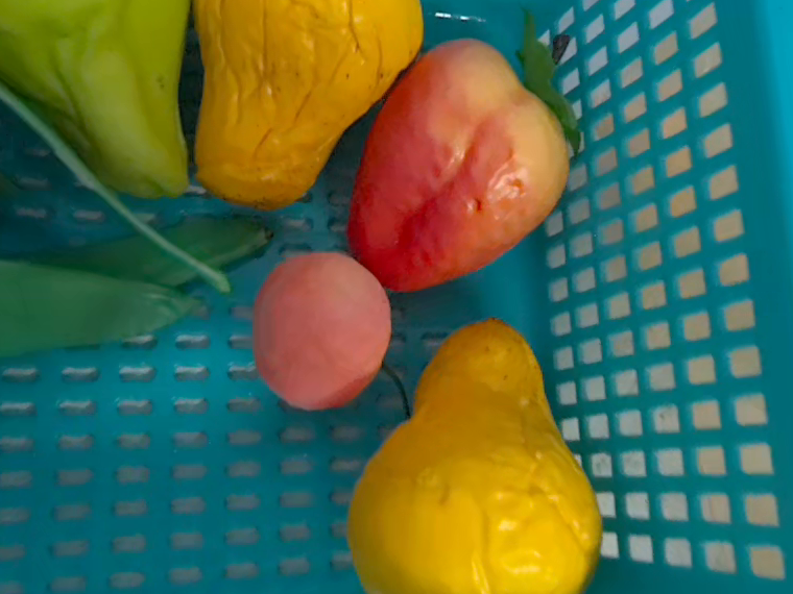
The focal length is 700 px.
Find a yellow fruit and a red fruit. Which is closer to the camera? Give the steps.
Yellow fruit: pixel (476, 526), depth ≈ 16.1 cm
Red fruit: pixel (322, 304), depth ≈ 19.1 cm
Compare the depths: 16.1 < 19.1
Closer to the camera: yellow fruit
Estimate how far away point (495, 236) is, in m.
0.208
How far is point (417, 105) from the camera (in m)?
0.202
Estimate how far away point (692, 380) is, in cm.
17.9
